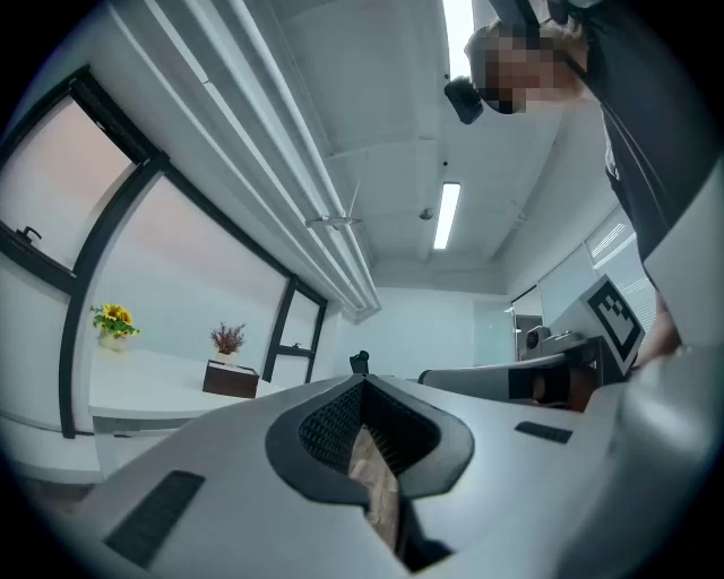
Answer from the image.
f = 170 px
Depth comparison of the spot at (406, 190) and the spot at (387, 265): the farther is the spot at (387, 265).
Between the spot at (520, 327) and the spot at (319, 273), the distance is 3.92 m.
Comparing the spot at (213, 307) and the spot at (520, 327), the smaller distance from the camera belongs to the spot at (213, 307).
